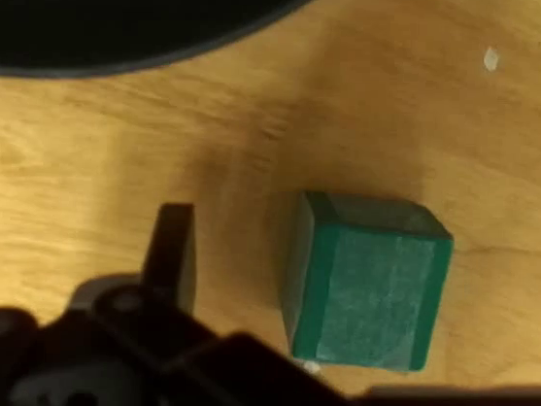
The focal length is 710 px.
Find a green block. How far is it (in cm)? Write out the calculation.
Location: (375, 294)
Endpoints: (346, 366), (382, 197)
Apparent size = √((382 - 346)² + (366 - 197)²) = 173 px
Real size ≈ 4.8 cm
Distance = focal length × real size / apparent size = 710 × 4.8 / 173 = 19.7 cm
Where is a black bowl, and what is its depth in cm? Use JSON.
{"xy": [49, 2], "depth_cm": 15.1}
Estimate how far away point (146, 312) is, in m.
0.11
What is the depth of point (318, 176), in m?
0.20
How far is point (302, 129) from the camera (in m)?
0.20
